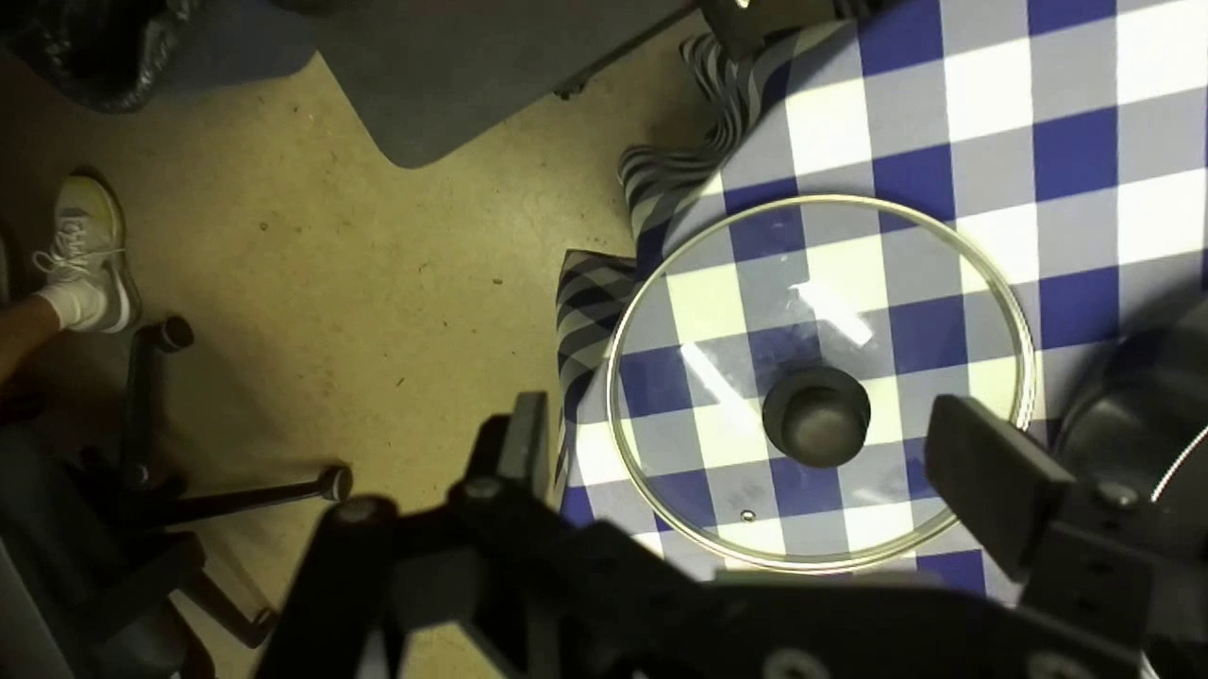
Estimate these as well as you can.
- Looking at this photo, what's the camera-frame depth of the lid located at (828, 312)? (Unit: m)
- 0.41 m
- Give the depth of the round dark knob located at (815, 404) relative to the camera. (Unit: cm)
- 38 cm
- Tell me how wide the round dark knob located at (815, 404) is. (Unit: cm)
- 6 cm
